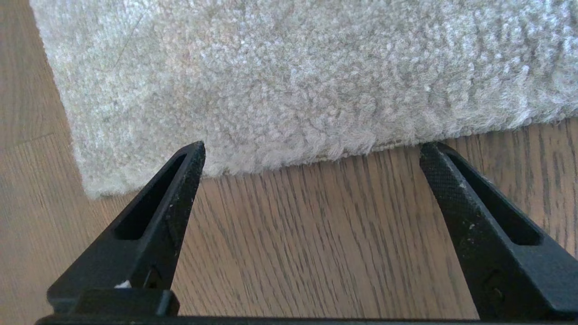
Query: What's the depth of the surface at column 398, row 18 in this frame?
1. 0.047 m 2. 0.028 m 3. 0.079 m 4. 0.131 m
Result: 4
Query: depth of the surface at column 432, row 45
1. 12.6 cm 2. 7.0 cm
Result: 1
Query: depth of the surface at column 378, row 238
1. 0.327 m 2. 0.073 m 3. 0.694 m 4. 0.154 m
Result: 4
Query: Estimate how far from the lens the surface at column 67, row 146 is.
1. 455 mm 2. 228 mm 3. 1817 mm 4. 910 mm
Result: 2
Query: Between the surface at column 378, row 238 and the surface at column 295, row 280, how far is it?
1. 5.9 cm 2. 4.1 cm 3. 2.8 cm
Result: 1
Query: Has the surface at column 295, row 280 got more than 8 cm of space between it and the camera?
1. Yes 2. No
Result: 1
